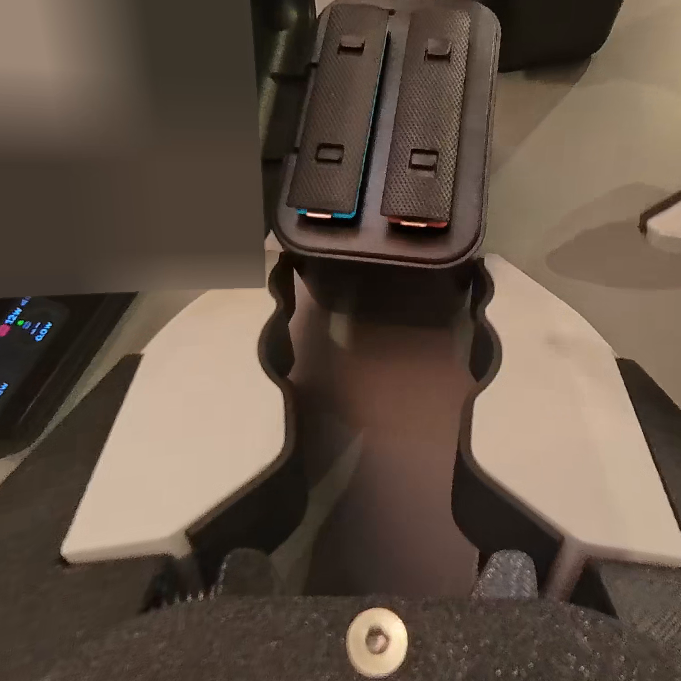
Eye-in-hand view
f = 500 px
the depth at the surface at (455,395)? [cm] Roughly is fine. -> 15 centimeters
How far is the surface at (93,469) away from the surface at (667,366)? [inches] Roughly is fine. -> 6 inches
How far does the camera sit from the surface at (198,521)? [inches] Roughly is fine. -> 3 inches
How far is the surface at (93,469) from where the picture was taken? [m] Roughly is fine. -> 0.07 meters
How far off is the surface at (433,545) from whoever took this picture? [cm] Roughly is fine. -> 14 centimeters
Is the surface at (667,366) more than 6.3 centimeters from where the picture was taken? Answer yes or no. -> Yes
